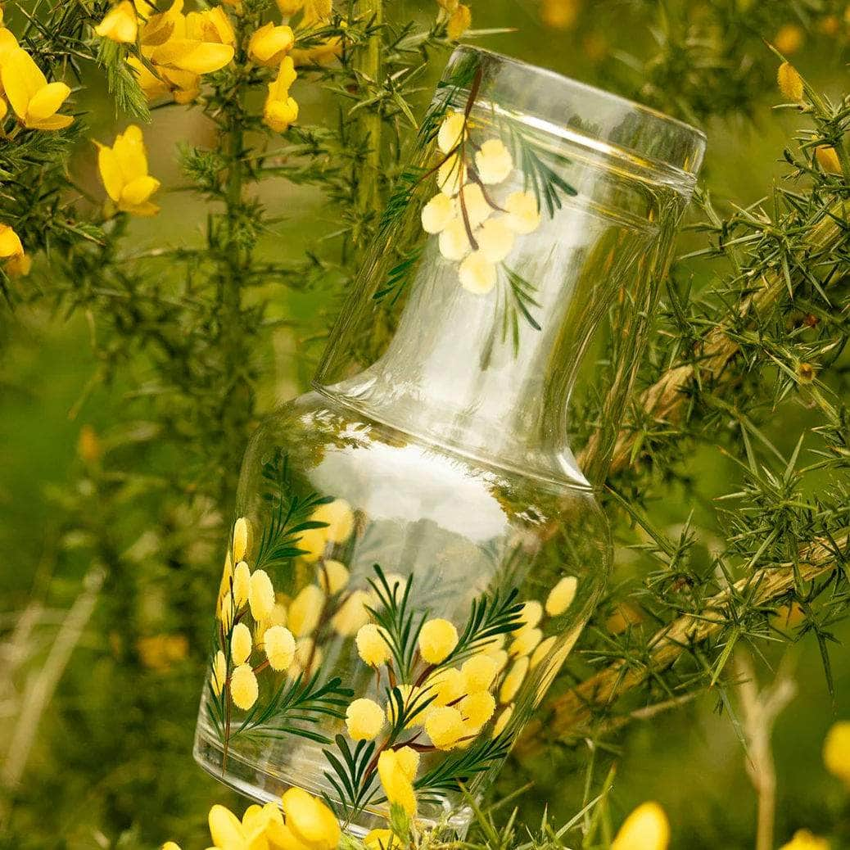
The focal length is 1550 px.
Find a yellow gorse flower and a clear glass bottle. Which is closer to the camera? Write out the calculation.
Yellow gorse flower: pixel (128, 174), depth ≈ 41.5 cm
Clear glass bottle: pixel (445, 457), depth ≈ 35.1 cm
Depths: 35.1 < 41.5
Closer to the camera: clear glass bottle
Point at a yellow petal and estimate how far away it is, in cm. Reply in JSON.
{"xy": [193, 55], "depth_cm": 36.2}
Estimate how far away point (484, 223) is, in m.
0.355
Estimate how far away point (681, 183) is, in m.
0.360
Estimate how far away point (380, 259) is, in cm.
38.1
